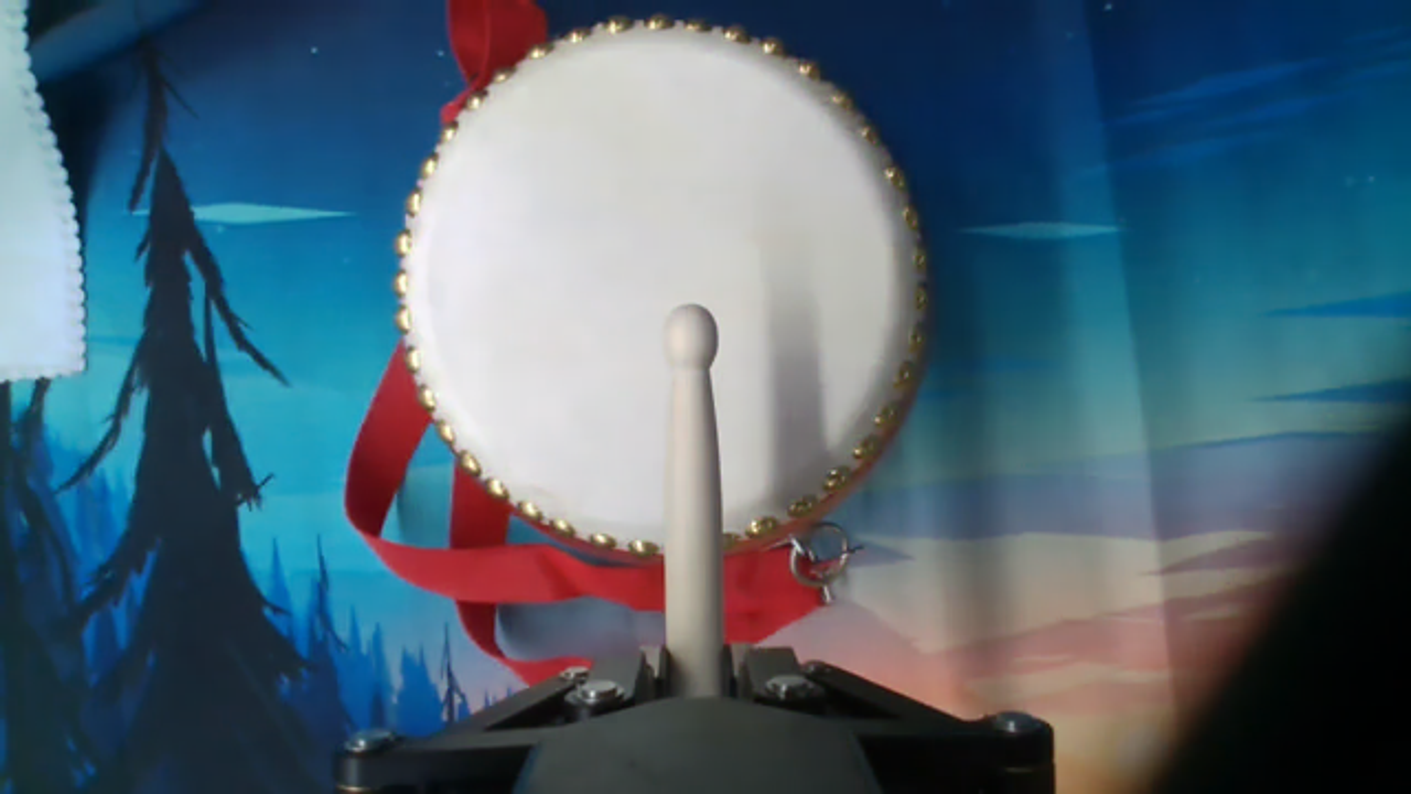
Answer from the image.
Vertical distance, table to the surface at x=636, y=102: 0.117 metres
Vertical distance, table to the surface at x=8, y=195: 0.015 metres
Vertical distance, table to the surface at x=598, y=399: 0.116 metres
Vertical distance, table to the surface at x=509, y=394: 0.115 metres
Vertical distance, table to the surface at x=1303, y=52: 0.000 metres
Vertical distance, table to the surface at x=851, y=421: 0.113 metres
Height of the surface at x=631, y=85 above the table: 0.117 metres
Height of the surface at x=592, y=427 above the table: 0.115 metres
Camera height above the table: 0.418 metres
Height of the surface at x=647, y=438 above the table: 0.115 metres
